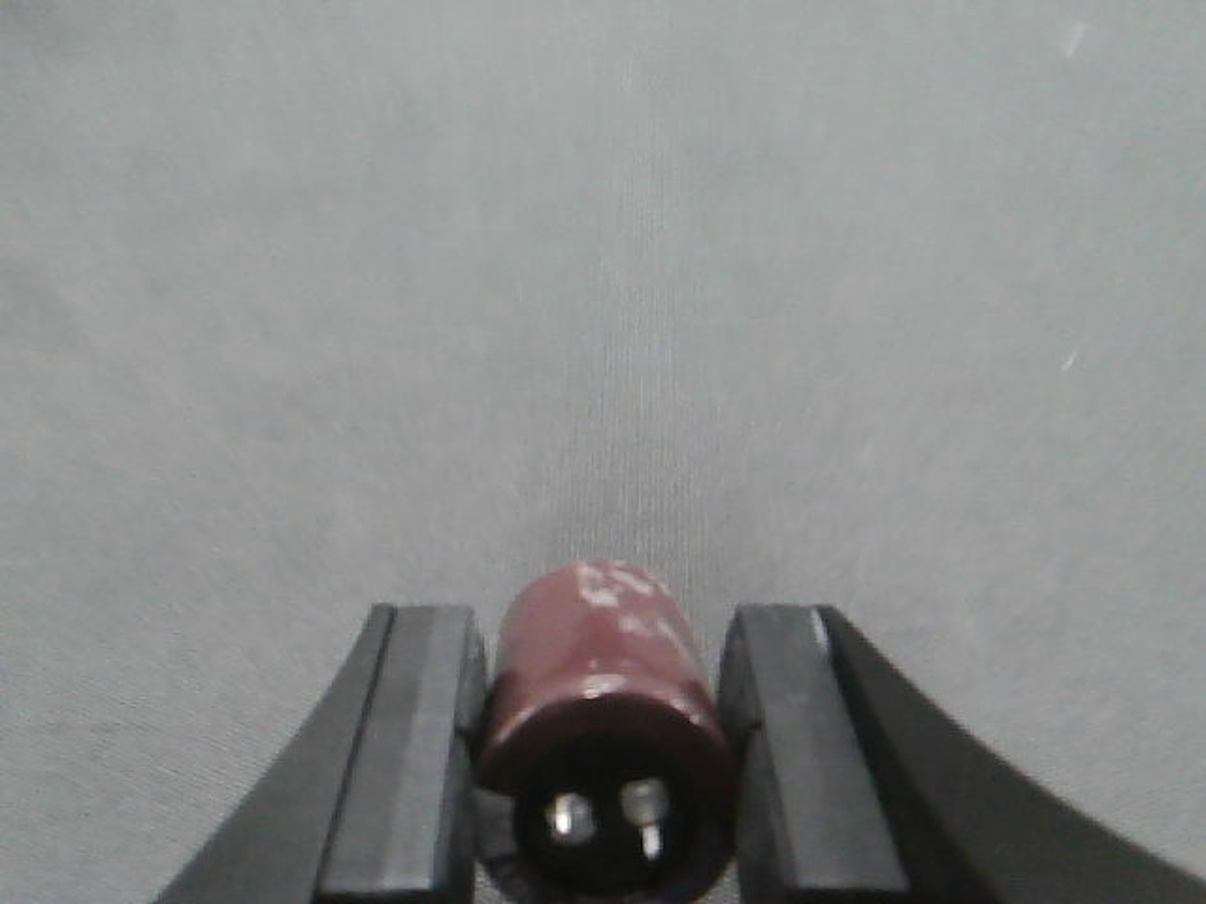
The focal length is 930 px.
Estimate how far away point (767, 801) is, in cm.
8.7
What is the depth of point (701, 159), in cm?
48.3
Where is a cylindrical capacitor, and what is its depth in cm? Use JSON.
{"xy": [605, 748], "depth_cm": 10.3}
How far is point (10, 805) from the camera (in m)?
0.278
